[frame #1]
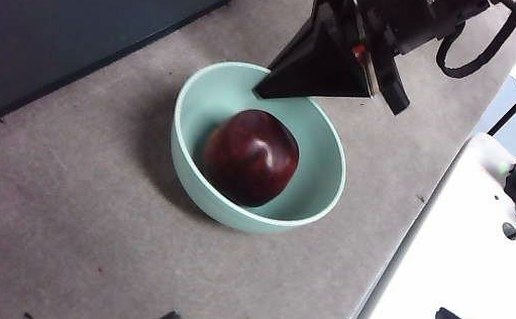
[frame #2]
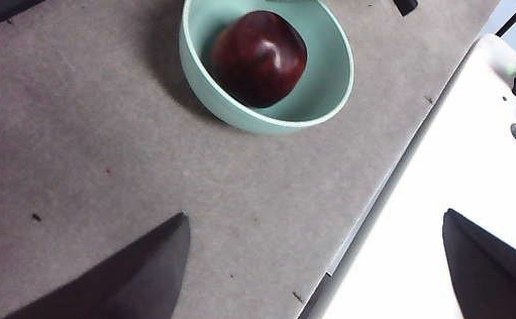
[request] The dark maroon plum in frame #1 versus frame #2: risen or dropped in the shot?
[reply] dropped
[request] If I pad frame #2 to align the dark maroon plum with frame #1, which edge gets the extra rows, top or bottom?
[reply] top
